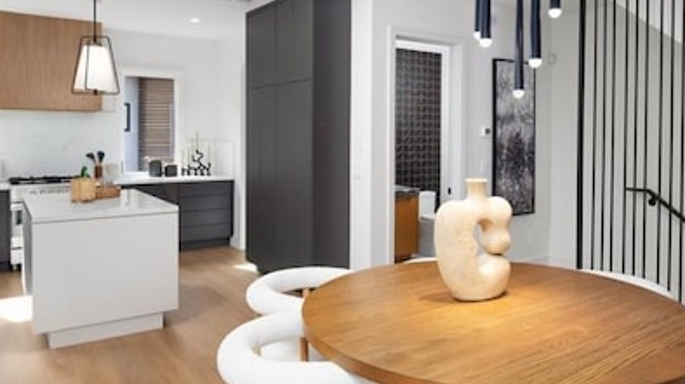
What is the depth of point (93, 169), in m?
4.352
